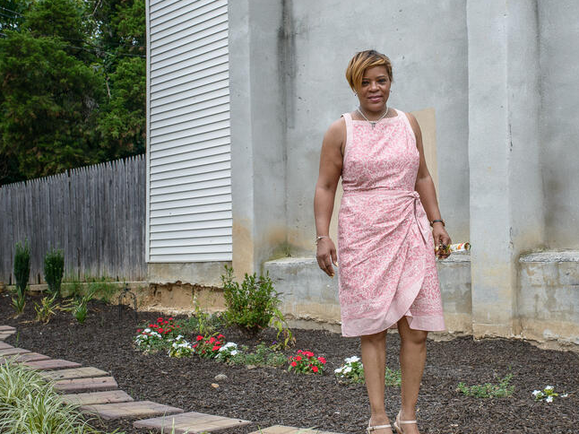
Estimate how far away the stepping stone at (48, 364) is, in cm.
463.9
